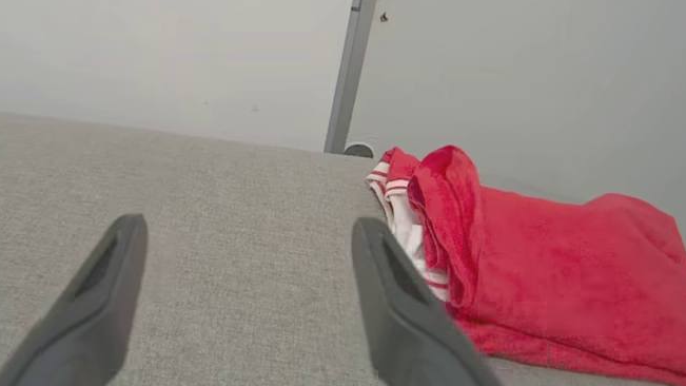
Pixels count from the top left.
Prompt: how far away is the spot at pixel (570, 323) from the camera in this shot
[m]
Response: 0.313 meters

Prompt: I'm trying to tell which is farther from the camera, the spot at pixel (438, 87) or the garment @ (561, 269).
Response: the spot at pixel (438, 87)

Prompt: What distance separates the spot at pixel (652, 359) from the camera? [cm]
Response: 32.3 centimeters

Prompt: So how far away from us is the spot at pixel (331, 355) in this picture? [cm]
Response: 27.5 centimeters

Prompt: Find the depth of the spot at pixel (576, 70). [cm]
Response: 71.8 centimeters

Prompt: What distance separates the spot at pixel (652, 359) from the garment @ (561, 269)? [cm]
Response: 6.3 centimeters

